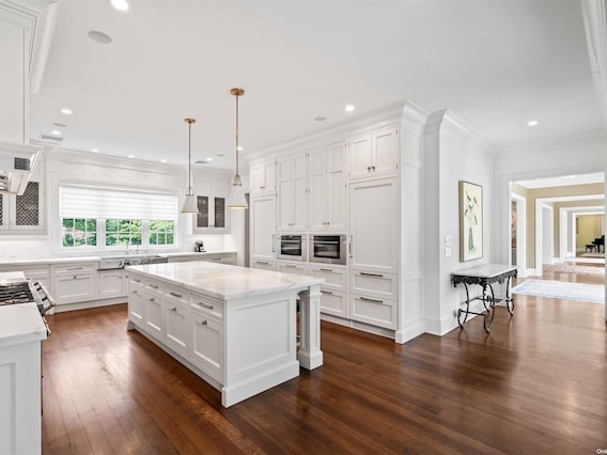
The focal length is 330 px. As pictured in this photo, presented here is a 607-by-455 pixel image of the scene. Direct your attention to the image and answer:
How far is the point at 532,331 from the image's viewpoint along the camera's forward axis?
14.0 feet

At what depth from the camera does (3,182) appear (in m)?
2.36

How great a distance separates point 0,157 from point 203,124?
267cm

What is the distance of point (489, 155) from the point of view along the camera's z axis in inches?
220

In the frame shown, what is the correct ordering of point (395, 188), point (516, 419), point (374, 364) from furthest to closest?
point (395, 188) > point (374, 364) > point (516, 419)

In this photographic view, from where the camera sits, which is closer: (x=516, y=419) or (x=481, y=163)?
(x=516, y=419)

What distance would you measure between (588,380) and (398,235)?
2.04 meters

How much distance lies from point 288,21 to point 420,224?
2.84 meters

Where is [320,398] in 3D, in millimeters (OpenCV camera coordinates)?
(123, 1304, 2529)

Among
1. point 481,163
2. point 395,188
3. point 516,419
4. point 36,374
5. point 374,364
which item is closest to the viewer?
point 36,374

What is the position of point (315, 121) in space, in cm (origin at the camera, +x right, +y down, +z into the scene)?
(15, -136, 423)

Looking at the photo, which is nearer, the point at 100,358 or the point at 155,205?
the point at 100,358

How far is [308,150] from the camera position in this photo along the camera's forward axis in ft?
15.9

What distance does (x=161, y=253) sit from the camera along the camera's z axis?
21.4ft

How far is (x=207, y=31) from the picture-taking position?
91.4 inches

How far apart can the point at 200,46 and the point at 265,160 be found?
10.2ft

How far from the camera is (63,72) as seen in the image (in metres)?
2.83

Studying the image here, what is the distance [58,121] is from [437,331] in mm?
5392

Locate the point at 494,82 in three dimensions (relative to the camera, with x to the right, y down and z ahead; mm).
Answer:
(1809, -1379, 3216)

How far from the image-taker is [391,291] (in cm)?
392

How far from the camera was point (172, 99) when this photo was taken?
3.50 meters

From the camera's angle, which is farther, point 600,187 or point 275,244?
point 600,187

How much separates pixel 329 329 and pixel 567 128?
13.9 feet
